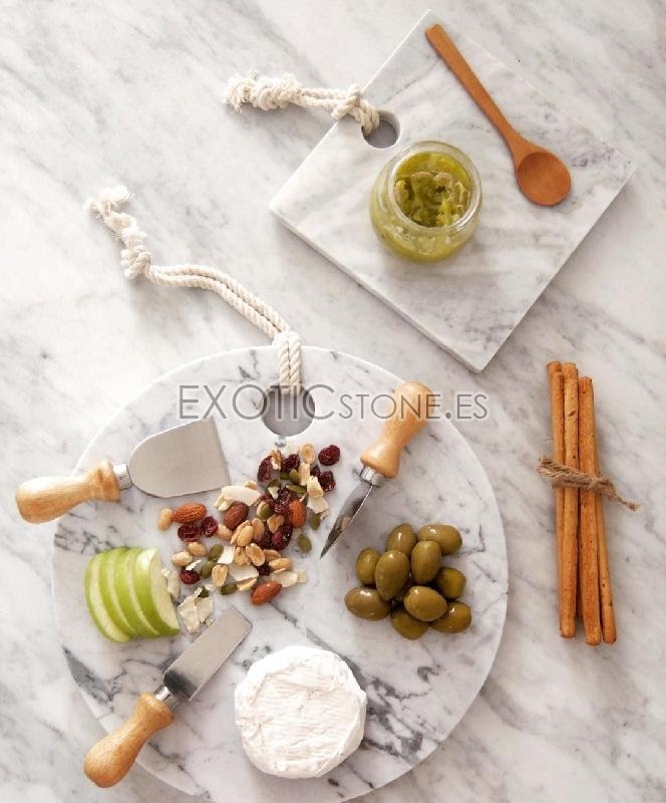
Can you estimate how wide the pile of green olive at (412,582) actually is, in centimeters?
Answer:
7.4 cm.
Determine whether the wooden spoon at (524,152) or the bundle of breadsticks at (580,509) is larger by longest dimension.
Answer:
The bundle of breadsticks.
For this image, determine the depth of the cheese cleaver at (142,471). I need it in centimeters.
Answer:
85.2 cm.
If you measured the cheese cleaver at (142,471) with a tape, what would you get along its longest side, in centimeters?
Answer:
13.4 cm.
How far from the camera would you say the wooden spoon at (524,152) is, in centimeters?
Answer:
89.3 cm.
